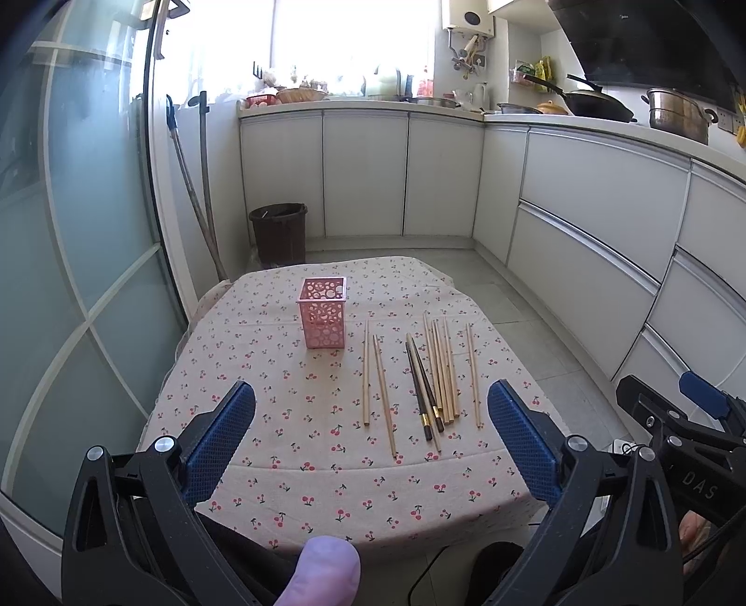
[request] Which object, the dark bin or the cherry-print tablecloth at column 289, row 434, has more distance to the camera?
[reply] the dark bin
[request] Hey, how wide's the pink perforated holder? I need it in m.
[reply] about 0.071 m
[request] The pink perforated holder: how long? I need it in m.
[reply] about 0.125 m
